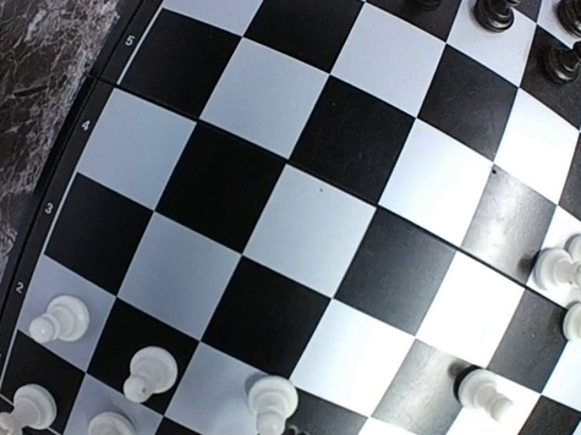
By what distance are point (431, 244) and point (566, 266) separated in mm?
51

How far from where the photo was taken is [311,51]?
0.131 meters

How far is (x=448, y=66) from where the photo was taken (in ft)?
0.435

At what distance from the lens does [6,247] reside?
0.144 meters

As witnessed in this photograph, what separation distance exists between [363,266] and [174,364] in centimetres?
6.8

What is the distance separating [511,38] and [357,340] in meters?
0.123

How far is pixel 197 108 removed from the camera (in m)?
0.130

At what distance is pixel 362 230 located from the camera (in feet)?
0.430

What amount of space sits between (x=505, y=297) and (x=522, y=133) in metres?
0.058

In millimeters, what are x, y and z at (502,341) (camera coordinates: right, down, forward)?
(76, 43, 133)

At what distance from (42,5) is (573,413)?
0.284 m

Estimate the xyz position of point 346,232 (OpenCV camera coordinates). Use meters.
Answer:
(0.018, 0.005, 0.131)

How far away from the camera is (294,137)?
0.429ft

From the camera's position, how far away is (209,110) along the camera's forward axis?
130 mm

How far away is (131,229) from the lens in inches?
5.08

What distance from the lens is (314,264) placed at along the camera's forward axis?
0.429 ft

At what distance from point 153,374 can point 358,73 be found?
0.117m

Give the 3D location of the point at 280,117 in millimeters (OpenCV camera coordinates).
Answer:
(-3, -32, 131)
